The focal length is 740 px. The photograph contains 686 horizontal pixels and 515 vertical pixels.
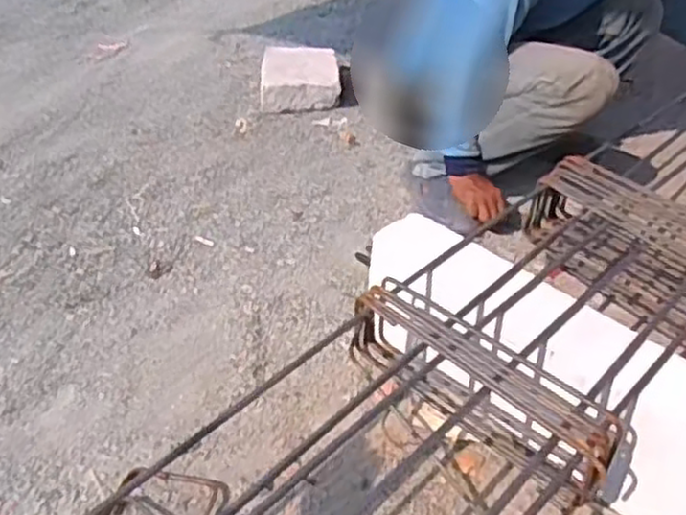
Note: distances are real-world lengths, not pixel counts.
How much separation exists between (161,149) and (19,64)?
1.718 feet

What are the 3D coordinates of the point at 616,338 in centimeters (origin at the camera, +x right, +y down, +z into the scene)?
(34.6, 10.0, 94.8)

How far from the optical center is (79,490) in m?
0.93

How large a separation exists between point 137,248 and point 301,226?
290mm

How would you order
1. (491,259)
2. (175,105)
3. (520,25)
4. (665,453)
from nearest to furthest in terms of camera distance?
(665,453) → (491,259) → (520,25) → (175,105)

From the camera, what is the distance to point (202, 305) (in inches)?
47.04

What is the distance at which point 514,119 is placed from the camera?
1243 millimetres

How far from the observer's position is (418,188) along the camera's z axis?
138.7 cm

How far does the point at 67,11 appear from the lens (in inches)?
77.51

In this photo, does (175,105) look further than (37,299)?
Yes

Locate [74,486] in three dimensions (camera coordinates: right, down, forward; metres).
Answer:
(-0.332, 0.281, 0.931)

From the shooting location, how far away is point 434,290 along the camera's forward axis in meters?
1.04

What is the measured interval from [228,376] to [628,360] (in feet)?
1.79

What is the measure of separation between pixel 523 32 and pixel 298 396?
28.35 inches

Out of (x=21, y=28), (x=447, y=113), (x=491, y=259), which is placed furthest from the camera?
(x=21, y=28)

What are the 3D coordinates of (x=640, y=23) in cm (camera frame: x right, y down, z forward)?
(53.0, -41.8, 130.2)

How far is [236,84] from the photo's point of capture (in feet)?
5.72

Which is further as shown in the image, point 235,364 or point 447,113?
point 447,113

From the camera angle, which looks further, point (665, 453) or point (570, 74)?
point (570, 74)

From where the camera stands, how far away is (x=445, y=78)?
132.0 centimetres

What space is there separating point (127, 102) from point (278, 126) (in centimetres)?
35.0

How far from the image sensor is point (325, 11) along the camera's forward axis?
2.07m

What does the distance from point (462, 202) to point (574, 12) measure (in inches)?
15.18
